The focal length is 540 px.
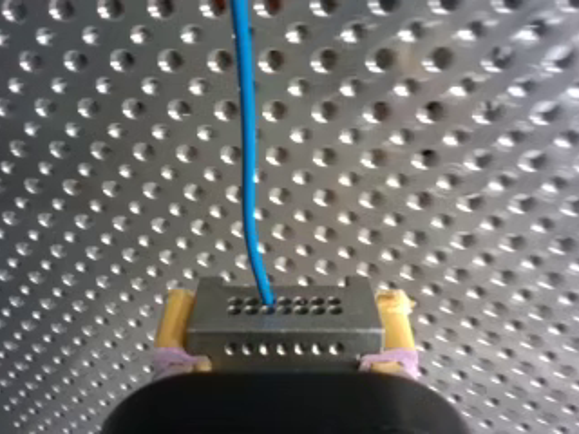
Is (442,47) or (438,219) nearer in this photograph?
(442,47)

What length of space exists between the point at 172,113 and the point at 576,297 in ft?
0.643

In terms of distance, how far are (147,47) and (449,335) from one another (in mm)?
196

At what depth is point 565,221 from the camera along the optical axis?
22.6 centimetres

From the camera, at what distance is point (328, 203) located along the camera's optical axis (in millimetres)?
240

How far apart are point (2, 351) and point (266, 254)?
20.2cm

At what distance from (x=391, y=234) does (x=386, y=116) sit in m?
0.057

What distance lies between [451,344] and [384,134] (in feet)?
0.405

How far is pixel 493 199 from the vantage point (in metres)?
0.225

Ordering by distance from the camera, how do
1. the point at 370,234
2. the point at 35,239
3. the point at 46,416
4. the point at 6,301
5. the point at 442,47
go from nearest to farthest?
the point at 442,47 → the point at 370,234 → the point at 35,239 → the point at 6,301 → the point at 46,416

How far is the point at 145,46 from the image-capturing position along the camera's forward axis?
21.0cm

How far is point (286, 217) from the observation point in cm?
24.7

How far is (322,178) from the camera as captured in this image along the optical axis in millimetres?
232

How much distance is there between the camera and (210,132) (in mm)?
230

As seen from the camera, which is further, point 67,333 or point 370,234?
point 67,333

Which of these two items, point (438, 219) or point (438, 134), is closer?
point (438, 134)

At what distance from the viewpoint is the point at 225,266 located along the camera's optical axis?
27.1 cm

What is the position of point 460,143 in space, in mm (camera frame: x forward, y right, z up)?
(213, 66, 28)

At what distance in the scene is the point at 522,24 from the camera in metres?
0.185

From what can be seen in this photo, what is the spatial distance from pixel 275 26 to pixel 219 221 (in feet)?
0.310

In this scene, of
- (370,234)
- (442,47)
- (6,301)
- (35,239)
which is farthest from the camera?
(6,301)

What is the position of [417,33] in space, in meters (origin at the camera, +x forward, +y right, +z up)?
(0.192, 0.044, 0.063)

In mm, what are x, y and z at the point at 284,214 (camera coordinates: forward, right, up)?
(246, -2, 1)
